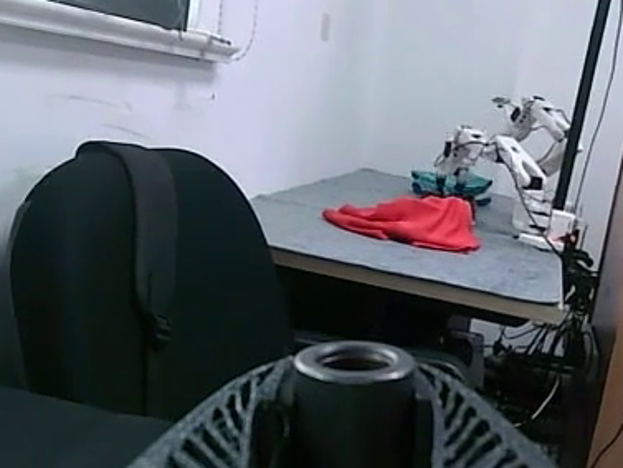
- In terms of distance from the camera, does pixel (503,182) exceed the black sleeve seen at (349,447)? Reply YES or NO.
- YES
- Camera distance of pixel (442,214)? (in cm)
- 130.7cm from the camera.
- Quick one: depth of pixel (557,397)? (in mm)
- Its depth is about 1380mm.
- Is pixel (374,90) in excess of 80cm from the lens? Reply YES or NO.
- YES
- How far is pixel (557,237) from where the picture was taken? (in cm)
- About 137.7cm.
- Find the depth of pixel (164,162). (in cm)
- 77.4cm from the camera.
